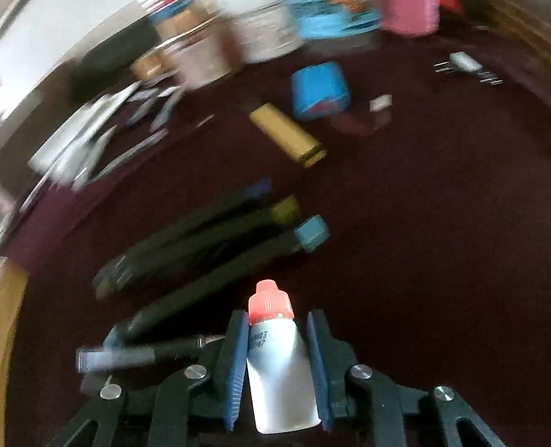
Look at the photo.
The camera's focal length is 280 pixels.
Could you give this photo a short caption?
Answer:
Gripper at a cluttered dark table
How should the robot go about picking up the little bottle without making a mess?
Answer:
Grip it gently by the sides and keep it upright, without squeezing hard, in case there is liquid inside.
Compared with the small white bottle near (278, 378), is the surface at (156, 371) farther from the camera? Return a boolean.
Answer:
true
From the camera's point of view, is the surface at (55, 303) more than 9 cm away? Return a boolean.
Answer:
true
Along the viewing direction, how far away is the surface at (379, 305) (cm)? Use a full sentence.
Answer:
Seen from the camera, the surface at (379, 305) lies at a depth of 12.6 cm.
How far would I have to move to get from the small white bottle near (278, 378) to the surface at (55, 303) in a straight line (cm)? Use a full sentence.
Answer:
The small white bottle near (278, 378) and the surface at (55, 303) sit about 24.4 cm from each other.
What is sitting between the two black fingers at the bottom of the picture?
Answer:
A small white bottle with a reddish cap is between the gripper's fingers.
